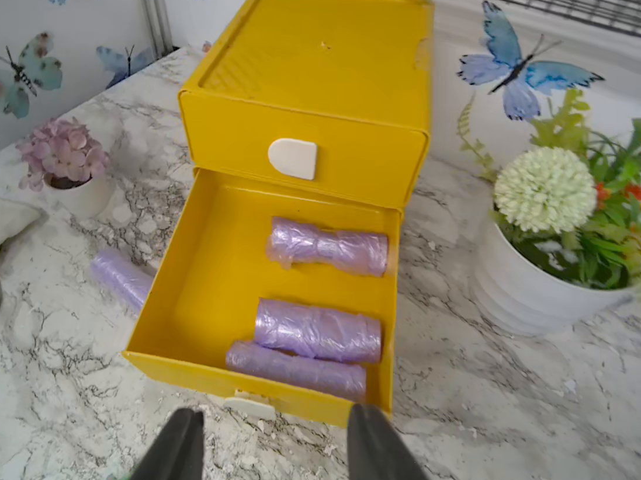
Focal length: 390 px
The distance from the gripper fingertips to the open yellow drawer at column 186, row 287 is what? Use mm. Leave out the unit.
271
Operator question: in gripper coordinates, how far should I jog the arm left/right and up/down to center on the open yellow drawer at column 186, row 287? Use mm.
left: 74; down: 130
